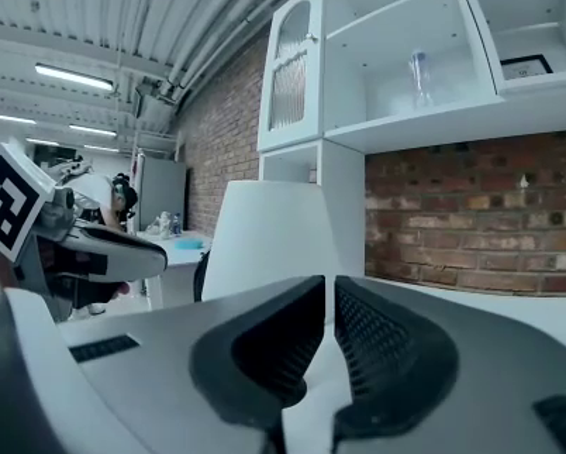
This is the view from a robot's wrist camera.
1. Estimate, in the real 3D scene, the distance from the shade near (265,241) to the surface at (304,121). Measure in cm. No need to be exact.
roughly 40 cm
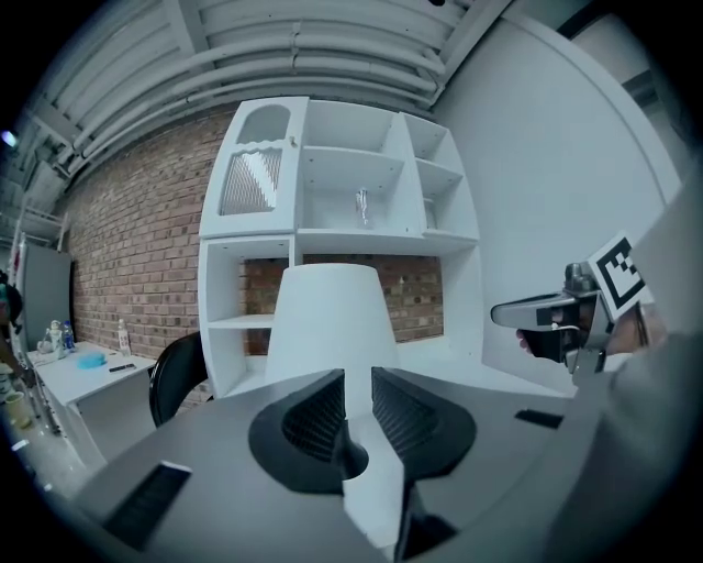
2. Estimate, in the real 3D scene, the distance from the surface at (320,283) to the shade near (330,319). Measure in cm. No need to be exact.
roughly 4 cm
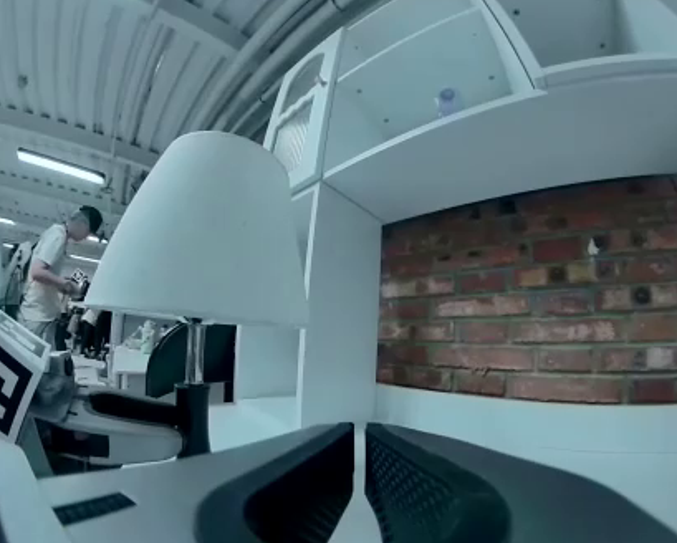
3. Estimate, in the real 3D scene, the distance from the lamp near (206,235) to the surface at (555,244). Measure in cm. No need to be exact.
roughly 60 cm
